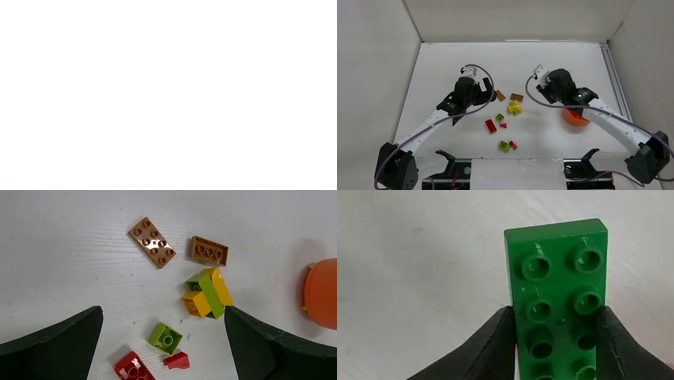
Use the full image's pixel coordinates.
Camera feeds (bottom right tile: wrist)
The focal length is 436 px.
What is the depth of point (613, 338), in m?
0.110
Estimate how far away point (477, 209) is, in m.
0.291
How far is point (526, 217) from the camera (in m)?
0.302
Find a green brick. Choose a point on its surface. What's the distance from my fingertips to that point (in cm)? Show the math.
Where the fingertips would meet: at (556, 316), depth: about 14.9 cm
Green brick: at (555, 308), depth: about 14.2 cm
Forward = object depth - fingertip depth = 14.2 - 14.9 = -0.7 cm
Right of the fingertips: about 0.0 cm
Down from the fingertips: about -0.4 cm
Distance = sqrt(forward^2 + right^2 + down^2) = sqrt((-0.7)^2 + 0.0^2 + (-0.4)^2) = 0.8 cm
